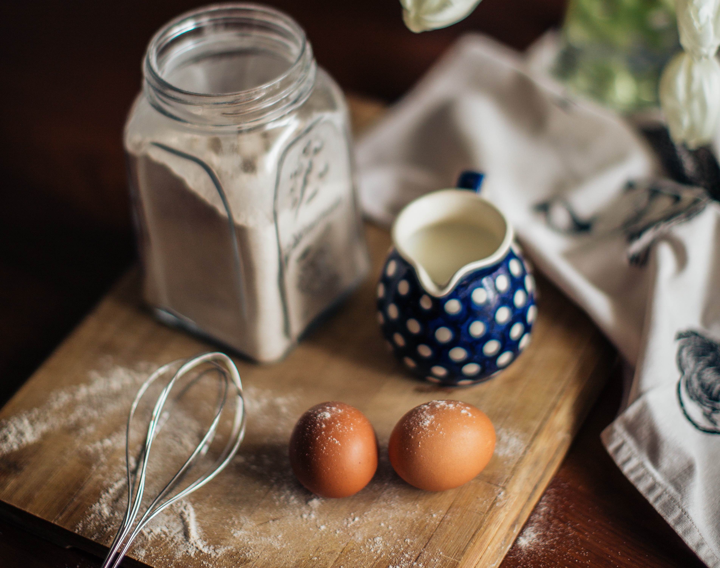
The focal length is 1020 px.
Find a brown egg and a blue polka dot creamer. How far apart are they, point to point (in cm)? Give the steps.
Brown egg: at (441, 445), depth ≈ 51.1 cm
Blue polka dot creamer: at (459, 303), depth ≈ 53.6 cm
Gap across the image ≈ 7.1 cm
Depth gap = 53.6 - 51.1 = 2.5 cm
Distance = √(gap across the image² + depth gap²) = √(7.1² + 2.5²) = 7.5 cm
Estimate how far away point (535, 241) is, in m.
0.632
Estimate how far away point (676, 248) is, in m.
0.597
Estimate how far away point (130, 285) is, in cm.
65.0
